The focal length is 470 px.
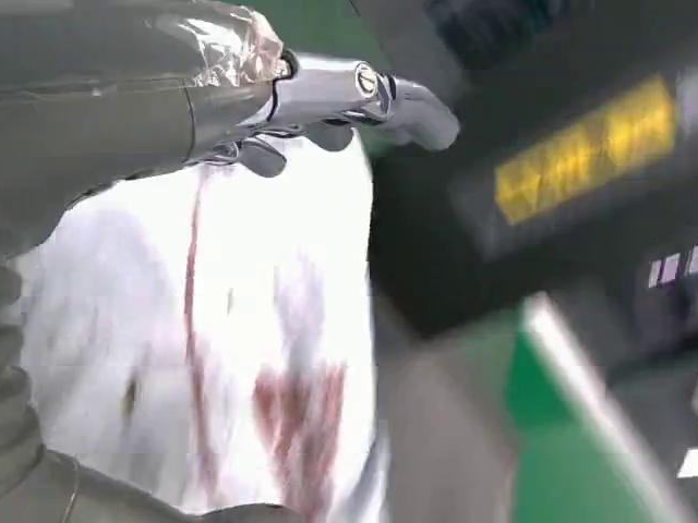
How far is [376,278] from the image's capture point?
33.9 cm

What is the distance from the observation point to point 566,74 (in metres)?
0.23

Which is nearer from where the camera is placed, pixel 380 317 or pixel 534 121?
pixel 534 121

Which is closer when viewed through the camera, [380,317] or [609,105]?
[609,105]

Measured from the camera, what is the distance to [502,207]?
0.28m

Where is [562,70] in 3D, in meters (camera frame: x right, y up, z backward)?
(0.107, 0.096, -0.235)

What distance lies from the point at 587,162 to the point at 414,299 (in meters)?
0.14

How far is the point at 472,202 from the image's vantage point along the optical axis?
0.28 metres

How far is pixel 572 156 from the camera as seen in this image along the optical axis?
0.25m

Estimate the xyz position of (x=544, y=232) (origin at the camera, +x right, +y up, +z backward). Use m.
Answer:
(0.115, 0.017, -0.277)

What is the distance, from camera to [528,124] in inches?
9.96

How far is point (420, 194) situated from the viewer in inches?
11.69

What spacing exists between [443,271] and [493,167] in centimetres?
7.9

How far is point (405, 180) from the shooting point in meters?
0.30

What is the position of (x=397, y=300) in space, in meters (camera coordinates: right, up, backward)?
(0.035, -0.028, -0.342)

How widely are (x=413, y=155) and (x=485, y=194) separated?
4.9 centimetres

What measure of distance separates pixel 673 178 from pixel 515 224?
0.266ft

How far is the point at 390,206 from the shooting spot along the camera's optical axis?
309mm

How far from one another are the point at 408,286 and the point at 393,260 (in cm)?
2.2

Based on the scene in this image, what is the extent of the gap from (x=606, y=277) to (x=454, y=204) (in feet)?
0.32
